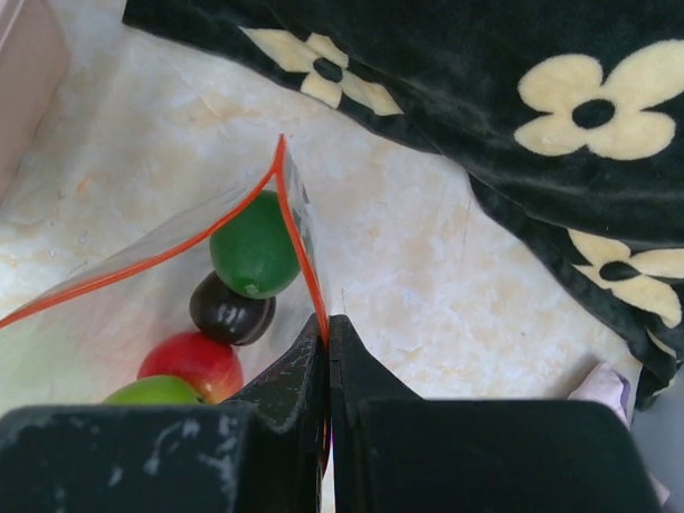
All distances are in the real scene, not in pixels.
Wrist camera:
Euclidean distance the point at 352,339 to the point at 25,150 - 0.36 m
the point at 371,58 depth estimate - 0.34 m
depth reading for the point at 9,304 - 0.34 m
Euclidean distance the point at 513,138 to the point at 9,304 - 0.41 m
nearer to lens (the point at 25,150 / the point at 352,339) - The point at 352,339
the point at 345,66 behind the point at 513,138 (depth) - 0.07 m
